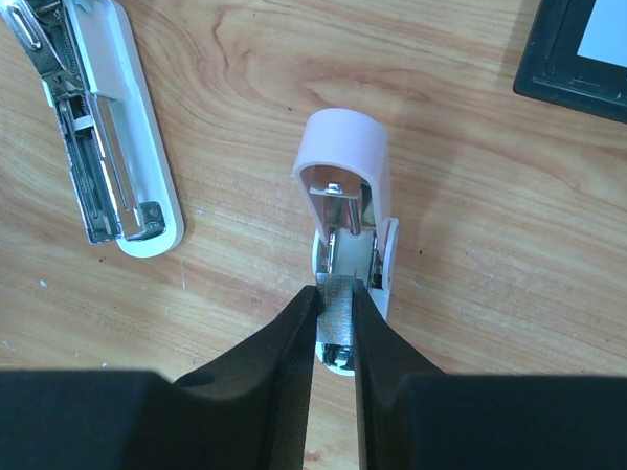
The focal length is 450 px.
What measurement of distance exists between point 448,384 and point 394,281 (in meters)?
0.146

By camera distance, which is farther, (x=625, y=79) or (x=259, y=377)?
(x=625, y=79)

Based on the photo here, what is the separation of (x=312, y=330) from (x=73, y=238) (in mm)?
145

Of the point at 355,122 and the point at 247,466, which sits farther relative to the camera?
the point at 355,122

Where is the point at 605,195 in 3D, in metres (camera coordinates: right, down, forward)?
(0.104, -0.014, 0.152)

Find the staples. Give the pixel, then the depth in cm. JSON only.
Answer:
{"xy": [335, 311], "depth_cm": 14.4}

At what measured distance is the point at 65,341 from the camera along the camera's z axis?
22.3 centimetres

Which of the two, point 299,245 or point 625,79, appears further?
point 299,245

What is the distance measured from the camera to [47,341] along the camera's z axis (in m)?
0.226

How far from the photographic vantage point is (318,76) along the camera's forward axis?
173mm

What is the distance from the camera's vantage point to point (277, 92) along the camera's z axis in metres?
0.178

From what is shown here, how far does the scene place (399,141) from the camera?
0.169 meters

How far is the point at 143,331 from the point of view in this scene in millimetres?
210

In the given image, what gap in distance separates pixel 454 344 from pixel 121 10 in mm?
187

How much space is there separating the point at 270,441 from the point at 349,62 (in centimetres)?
14.3

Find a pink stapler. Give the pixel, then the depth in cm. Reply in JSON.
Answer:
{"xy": [342, 187], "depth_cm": 11.1}

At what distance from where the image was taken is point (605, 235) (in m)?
0.153

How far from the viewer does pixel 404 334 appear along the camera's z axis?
0.586ft

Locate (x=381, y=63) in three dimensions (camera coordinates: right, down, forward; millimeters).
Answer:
(26, -64, 166)
